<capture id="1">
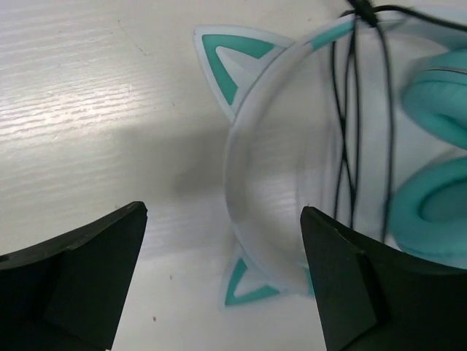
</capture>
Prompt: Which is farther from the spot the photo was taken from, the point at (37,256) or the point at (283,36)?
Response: point at (283,36)

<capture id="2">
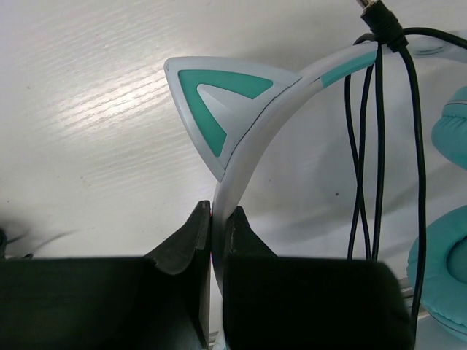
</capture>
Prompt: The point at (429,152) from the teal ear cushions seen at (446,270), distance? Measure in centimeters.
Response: 10.1

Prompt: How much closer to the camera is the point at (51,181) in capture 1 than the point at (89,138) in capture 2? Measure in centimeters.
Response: 4.3

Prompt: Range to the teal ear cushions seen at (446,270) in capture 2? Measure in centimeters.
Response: 15.8

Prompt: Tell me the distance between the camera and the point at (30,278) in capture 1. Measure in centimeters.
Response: 6.8

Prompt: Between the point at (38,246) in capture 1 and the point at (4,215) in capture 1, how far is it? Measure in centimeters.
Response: 10.7

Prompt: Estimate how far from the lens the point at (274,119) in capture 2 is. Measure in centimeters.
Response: 11.2

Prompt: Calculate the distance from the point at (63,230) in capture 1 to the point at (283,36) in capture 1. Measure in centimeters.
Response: 17.8

